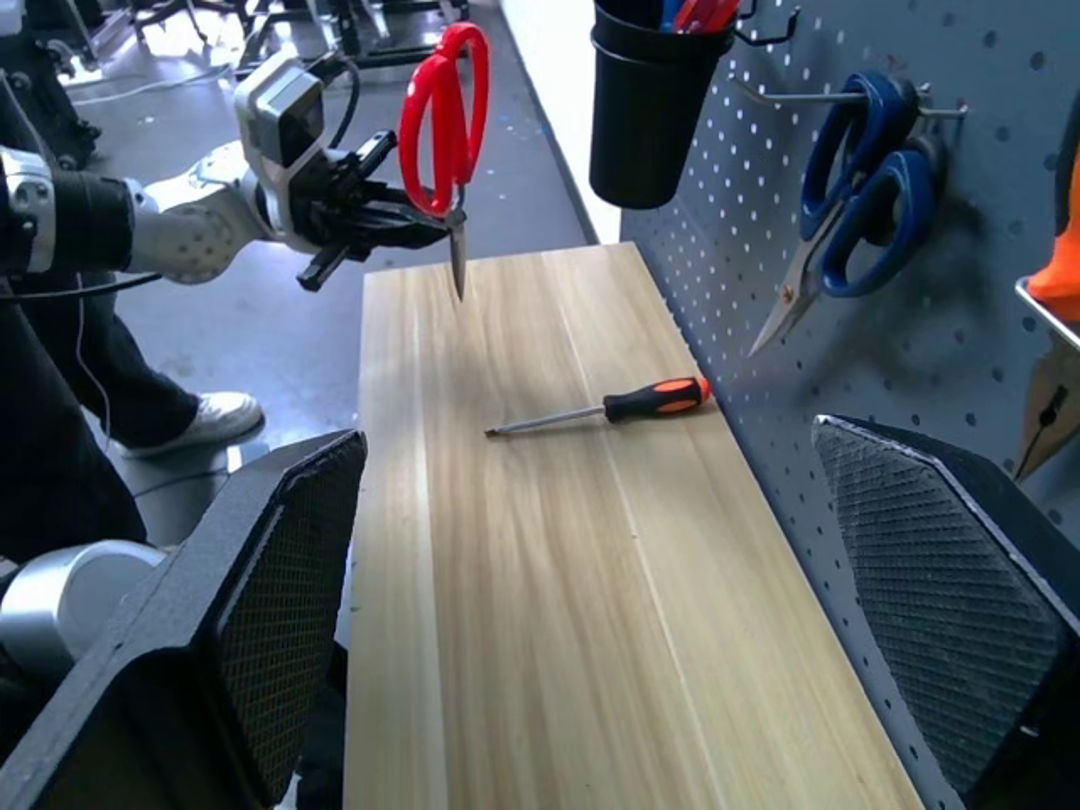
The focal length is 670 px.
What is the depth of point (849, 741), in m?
0.344
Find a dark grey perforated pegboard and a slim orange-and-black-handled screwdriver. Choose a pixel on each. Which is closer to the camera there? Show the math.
Dark grey perforated pegboard: at (932, 355), depth ≈ 26.7 cm
Slim orange-and-black-handled screwdriver: at (669, 397), depth ≈ 51.8 cm
Comparison: 26.7 < 51.8
Closer: dark grey perforated pegboard
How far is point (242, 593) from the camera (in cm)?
6.3
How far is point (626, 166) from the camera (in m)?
0.422
